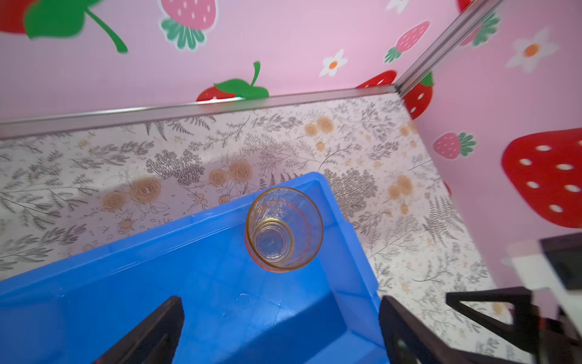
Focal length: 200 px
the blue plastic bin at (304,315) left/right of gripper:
Right
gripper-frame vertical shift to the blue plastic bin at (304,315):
21.3 cm down
